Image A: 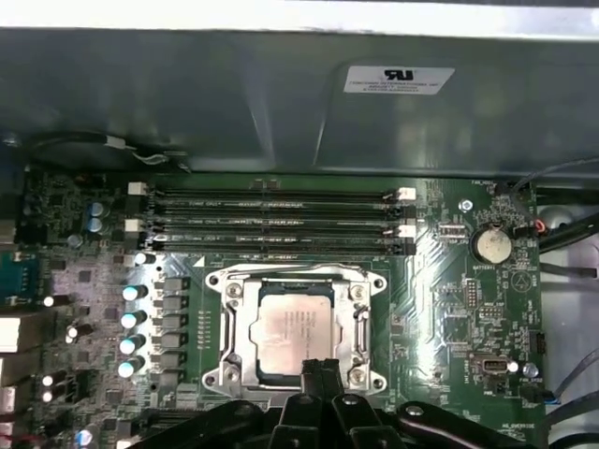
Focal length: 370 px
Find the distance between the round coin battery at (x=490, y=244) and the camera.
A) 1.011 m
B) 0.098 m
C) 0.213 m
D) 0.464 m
C
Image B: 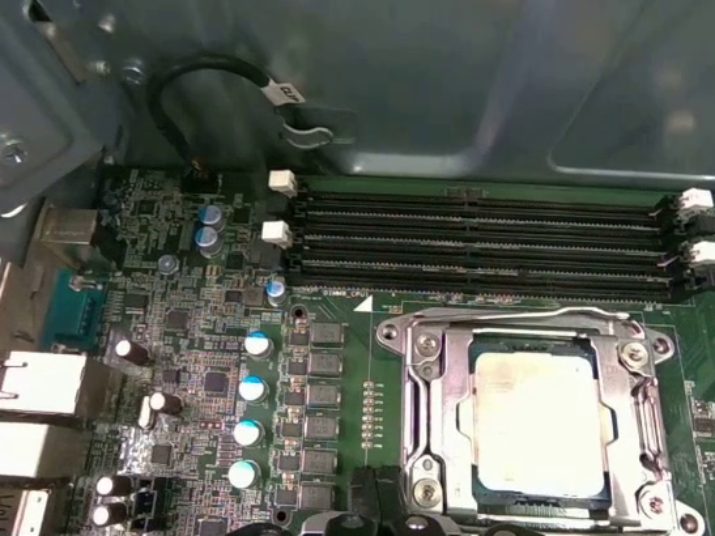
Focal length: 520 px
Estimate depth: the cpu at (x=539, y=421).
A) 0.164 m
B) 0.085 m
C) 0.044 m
A
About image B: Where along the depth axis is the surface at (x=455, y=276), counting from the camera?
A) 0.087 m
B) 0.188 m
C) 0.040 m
B
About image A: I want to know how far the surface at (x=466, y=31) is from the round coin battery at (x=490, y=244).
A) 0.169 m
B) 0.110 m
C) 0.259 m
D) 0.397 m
A
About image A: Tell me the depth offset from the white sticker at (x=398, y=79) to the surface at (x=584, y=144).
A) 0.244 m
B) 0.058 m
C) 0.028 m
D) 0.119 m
B
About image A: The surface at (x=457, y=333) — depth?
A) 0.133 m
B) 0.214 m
B
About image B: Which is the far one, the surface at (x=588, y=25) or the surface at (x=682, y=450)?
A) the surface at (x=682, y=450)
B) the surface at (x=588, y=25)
A
